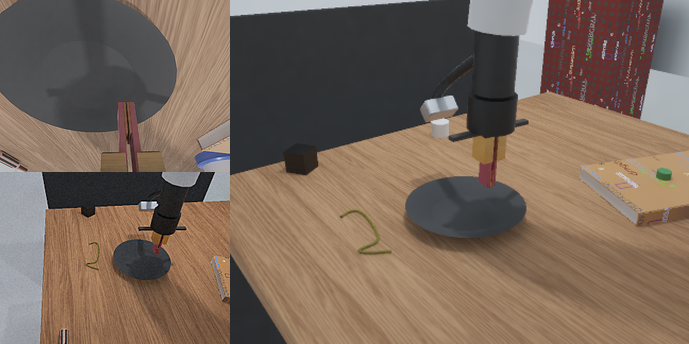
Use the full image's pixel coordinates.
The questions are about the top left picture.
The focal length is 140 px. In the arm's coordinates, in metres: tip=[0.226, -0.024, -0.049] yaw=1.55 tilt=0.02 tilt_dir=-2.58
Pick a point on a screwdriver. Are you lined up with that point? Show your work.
Screwdriver: at (10, 161)
Spot straight below the gripper: (123, 81)
Offset right in the picture: about -0.232 m
Offset up in the picture: about -0.227 m
Picture right, in the arm's axes = (cos(yaw), sin(yaw)) = (cos(1.55), sin(1.55)) = (0.021, 1.000)
Picture up, in the arm's axes = (-sin(yaw), cos(yaw)) = (-1.000, 0.021)
Move = offset right * picture right + offset up * picture up = -0.232 * (0.021, 1.000) + (-0.227) * (-1.000, 0.021) = (0.222, -0.237) m
Target = tip + move = (0.226, -0.024) + (0.222, -0.237) = (0.448, -0.261) m
Length of the move = sqrt(0.222^2 + (-0.237)^2) = 0.325 m
Lined up (within 0.02 m)? 0.325 >= 0.02, so no
